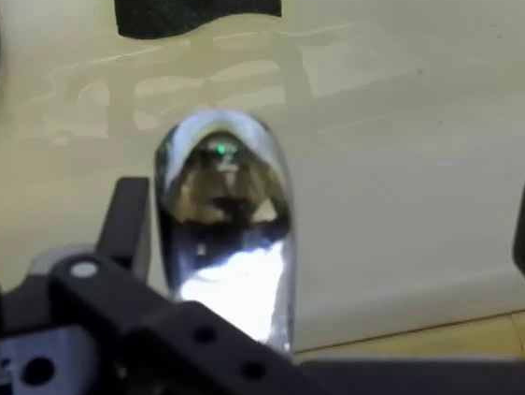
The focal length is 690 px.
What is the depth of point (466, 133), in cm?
52.2
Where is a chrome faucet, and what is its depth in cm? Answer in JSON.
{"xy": [224, 195], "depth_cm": 13.7}
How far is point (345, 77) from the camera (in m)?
0.515
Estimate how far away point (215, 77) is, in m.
0.512
